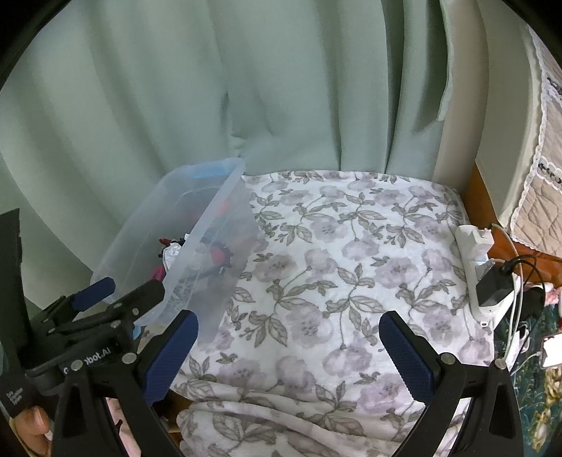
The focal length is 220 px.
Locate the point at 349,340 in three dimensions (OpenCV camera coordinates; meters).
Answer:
(0.098, 0.157, 0.270)

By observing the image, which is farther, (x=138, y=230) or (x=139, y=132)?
(x=139, y=132)

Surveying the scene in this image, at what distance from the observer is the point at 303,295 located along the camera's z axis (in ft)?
1.111

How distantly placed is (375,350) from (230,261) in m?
0.268

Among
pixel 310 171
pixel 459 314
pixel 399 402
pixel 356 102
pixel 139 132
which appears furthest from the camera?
pixel 310 171

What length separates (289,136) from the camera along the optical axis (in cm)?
48.3

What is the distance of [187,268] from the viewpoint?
24.4 cm

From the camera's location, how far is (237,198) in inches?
13.98

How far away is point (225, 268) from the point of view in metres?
0.345

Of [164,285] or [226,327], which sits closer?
[164,285]

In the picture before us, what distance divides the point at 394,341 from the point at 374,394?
0.216 meters

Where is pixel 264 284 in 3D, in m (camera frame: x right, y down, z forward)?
(-0.028, 0.096, 0.371)

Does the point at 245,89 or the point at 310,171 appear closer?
the point at 245,89

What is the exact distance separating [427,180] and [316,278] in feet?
1.283

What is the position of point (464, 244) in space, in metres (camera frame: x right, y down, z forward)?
(0.330, 0.021, 0.291)

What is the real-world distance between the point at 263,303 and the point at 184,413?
0.224m

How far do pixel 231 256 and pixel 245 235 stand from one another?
0.055 meters

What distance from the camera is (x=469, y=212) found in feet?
1.164

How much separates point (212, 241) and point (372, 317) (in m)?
0.259

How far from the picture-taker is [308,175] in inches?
21.74

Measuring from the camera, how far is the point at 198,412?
0.655ft

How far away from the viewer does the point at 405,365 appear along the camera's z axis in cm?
6.8

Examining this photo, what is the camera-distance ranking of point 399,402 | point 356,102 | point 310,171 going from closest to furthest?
point 399,402
point 356,102
point 310,171
